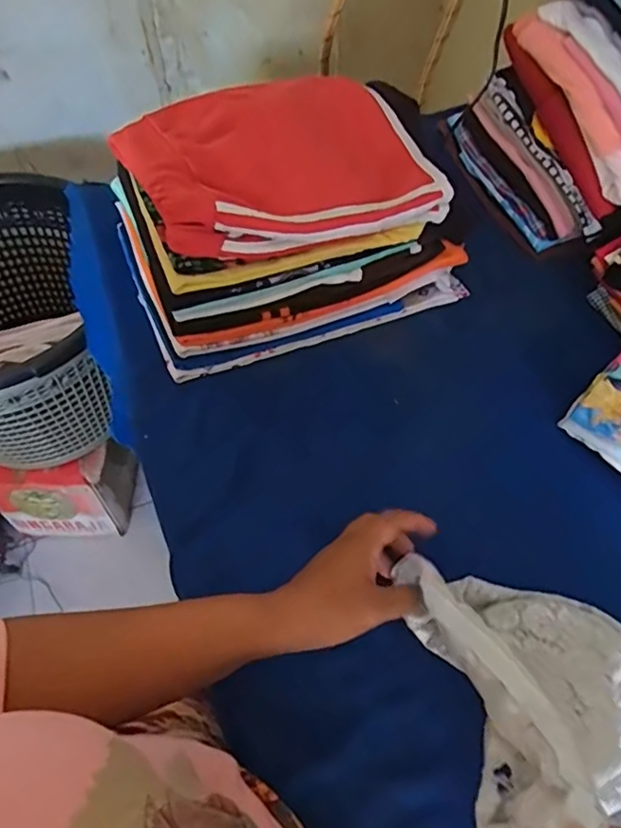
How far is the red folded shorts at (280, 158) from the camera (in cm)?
56.1
